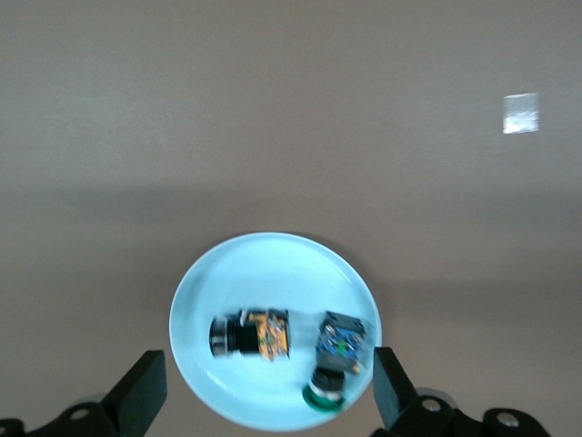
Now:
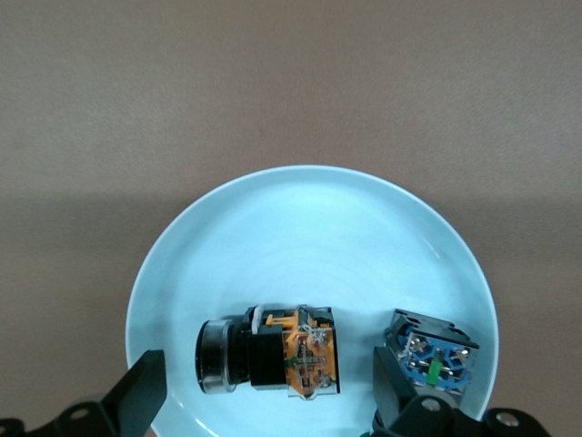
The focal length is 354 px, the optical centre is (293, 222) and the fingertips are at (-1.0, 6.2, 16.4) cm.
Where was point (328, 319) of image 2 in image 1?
[284, 316]
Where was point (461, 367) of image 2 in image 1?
[357, 345]
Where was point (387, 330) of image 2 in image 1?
[320, 323]
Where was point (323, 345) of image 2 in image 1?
[280, 331]
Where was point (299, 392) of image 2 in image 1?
[267, 358]
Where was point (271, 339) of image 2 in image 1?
[251, 328]
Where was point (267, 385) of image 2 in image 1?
[249, 354]
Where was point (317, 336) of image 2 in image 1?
[276, 326]
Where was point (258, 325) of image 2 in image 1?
[244, 321]
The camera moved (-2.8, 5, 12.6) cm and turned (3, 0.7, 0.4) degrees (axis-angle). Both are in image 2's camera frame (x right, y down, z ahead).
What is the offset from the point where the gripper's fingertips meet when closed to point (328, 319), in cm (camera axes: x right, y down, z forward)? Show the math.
In image 1: (284, 316)
Lens distortion: small
With the camera's turn undone = (284, 316) rotated by (-3, -0.7, -0.4) degrees = (280, 336)
Disparity in x = 280 - 328 = -48 px
Pixels from centre = 280 - 293 = -13 px
Depth = (focal length * move right - pixels from centre * move ahead) / disparity = (354 * (-2.8) - (-13) * 12.6) / (-48) = (-991.2 - (-163.8)) / (-48) = -827.4 / (-48) = 17.2 cm
Right of the camera = (x - centre x) * depth / focal length = (328 - 293) * 17.2 / 354 = 1.7 cm
Down from the camera = (y - centre y) * depth / focal length = (319 - 222) * 17.2 / 354 = 4.7 cm
From the fingertips = (right, down, depth) - fingertips = (1.7, 4.7, 17.2) - (-1.0, 6.2, 16.4) = (2.7, -1.5, 0.8) cm
Between the fingers? maybe
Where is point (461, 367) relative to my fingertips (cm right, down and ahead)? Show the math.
In image 1: (357, 345)
Lens distortion: small
With the camera's turn undone = (357, 345) rotated by (-3, -0.7, -0.4) degrees = (355, 365)
Disparity in x = 355 - 461 = -106 px
Pixels from centre = 355 - 293 = 62 px
Depth = (focal length * move right - pixels from centre * move ahead) / disparity = (354 * (-2.8) - 62 * 12.6) / (-106) = (-991.2 - 781.2) / (-106) = -1772.4 / (-106) = 16.7 cm
Right of the camera = (x - centre x) * depth / focal length = (461 - 293) * 16.7 / 354 = 7.9 cm
Down from the camera = (y - centre y) * depth / focal length = (367 - 222) * 16.7 / 354 = 6.8 cm
From the fingertips = (right, down, depth) - fingertips = (7.9, 6.8, 16.7) - (-1.0, 6.2, 16.4) = (8.9, 0.6, 0.3) cm
Between the fingers? no
